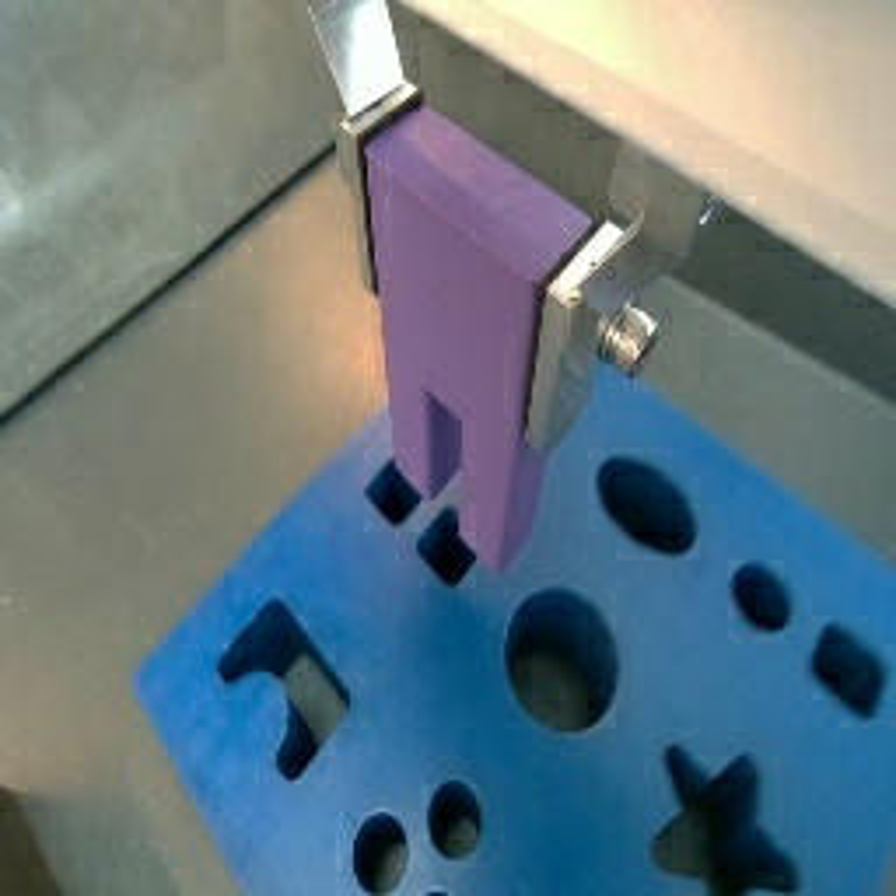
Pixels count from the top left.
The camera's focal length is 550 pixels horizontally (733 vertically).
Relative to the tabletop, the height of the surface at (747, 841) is 0.04m.
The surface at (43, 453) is 0.00m above the tabletop.
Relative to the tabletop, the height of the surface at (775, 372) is 0.00m.
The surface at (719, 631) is 0.05m above the tabletop.
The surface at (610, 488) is 0.03m above the tabletop.
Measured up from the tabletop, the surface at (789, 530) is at 0.05m.
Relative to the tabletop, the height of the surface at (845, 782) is 0.05m.
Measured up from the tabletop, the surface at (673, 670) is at 0.05m.
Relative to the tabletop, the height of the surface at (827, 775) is 0.05m.
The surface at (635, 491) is 0.03m above the tabletop.
